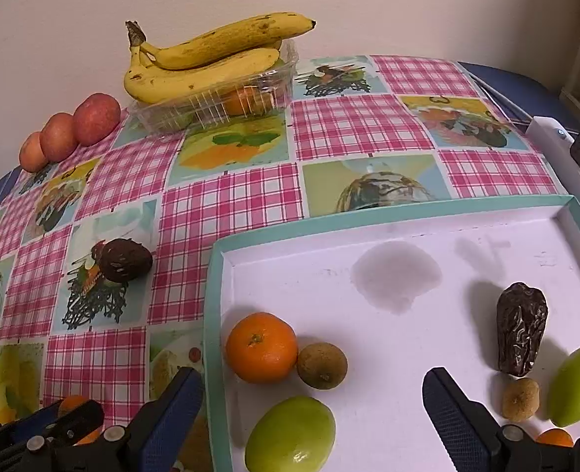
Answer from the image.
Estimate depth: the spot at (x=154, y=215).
24.7 centimetres
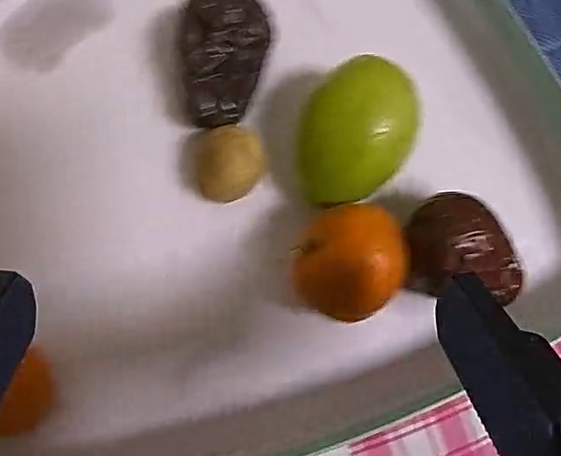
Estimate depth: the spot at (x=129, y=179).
18.9 centimetres
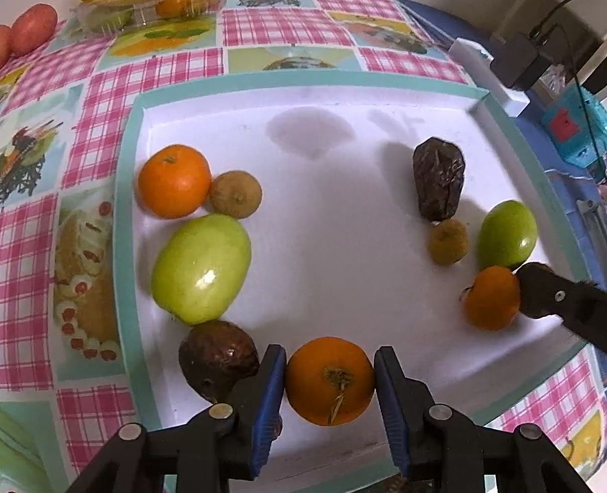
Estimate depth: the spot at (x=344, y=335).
14.4 centimetres
